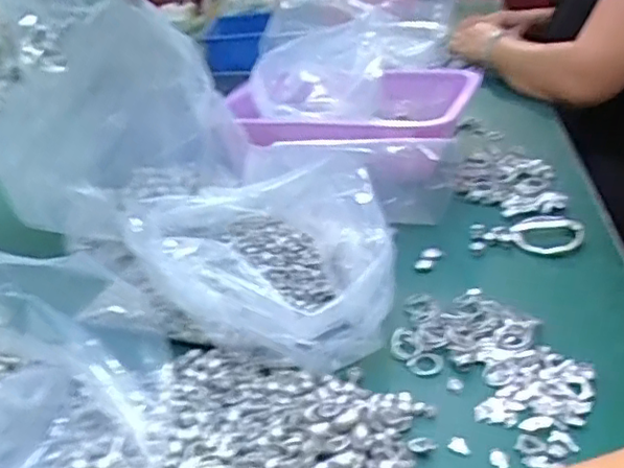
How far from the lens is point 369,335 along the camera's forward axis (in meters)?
0.448

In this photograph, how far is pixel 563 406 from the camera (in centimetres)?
39.0

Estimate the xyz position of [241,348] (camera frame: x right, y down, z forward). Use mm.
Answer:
(-51, 83, 463)

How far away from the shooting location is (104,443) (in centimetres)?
34.9

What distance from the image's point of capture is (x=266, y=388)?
1.413 feet

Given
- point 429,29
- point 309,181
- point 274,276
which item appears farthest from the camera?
point 429,29

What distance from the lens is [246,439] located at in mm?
382

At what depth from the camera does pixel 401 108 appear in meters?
0.867

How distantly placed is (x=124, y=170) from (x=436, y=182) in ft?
1.055

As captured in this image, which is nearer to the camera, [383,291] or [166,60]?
[383,291]

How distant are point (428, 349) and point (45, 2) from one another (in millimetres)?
1023

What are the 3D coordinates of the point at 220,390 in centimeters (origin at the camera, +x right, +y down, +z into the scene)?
(-6.2, 10.5, 42.8)

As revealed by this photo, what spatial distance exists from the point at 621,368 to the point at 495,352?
0.256 feet

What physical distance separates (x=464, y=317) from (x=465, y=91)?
1.319 ft

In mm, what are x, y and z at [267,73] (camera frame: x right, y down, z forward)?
(-55, -196, 779)

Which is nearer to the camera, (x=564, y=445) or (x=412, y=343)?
(x=564, y=445)

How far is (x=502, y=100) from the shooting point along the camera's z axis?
82.9cm

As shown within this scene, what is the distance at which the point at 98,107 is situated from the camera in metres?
0.635

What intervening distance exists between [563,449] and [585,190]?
0.329 m

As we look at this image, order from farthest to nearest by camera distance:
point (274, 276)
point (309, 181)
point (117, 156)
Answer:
point (117, 156) → point (309, 181) → point (274, 276)

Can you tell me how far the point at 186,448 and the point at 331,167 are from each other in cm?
26.5

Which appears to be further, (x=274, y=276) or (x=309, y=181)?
(x=309, y=181)

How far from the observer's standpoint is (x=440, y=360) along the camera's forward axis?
0.437 m
